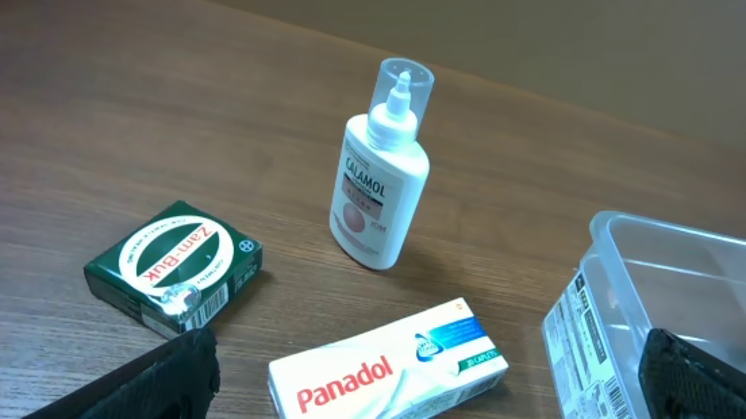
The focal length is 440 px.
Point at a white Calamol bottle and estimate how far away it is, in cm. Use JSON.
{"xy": [384, 166], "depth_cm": 24.9}
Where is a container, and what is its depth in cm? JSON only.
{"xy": [691, 281], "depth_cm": 27.5}
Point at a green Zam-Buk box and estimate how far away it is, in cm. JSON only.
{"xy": [170, 275], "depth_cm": 23.0}
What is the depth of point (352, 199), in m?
0.278
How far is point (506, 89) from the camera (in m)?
0.612
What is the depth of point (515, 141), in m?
0.508
